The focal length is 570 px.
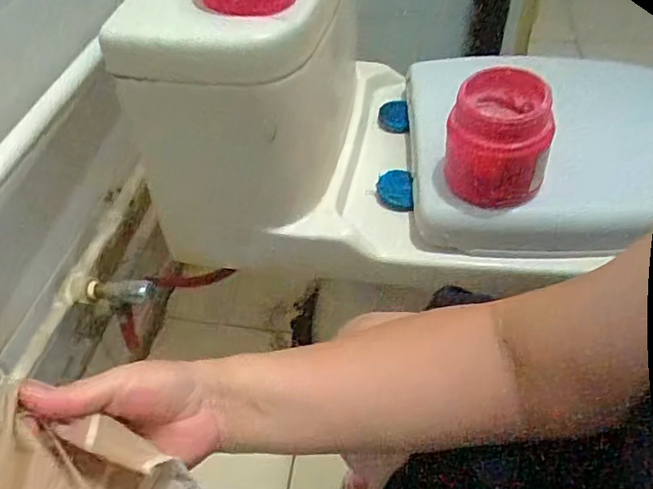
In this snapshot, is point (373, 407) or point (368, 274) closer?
point (373, 407)

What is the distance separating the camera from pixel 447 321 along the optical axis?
396 mm

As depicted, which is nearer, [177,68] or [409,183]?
[177,68]

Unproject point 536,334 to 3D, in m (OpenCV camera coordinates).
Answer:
(0.136, 0.058, 0.373)

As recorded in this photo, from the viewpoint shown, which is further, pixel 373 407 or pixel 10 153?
pixel 10 153

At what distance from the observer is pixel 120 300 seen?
71.9cm

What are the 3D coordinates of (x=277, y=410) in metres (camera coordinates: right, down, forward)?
(-0.032, 0.108, 0.375)

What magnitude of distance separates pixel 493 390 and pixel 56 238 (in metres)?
0.730

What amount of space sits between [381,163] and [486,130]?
279 millimetres

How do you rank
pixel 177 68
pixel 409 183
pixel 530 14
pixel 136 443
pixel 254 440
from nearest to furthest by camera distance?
1. pixel 136 443
2. pixel 254 440
3. pixel 177 68
4. pixel 409 183
5. pixel 530 14

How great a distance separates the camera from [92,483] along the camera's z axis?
1.136 feet

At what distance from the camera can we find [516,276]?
1.999 feet

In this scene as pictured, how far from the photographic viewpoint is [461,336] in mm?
386

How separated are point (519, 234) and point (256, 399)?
35.2cm

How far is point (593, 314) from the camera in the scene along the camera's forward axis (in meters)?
0.363

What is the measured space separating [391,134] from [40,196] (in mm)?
505

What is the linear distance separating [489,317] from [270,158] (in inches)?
12.16

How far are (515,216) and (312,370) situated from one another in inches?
12.30

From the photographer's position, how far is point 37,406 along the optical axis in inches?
12.62

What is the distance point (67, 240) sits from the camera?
2.880 feet

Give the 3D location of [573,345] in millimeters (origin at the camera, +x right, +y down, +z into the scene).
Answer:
(157, 64, 364)

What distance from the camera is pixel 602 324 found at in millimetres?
360

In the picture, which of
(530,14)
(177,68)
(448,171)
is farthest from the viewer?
(530,14)
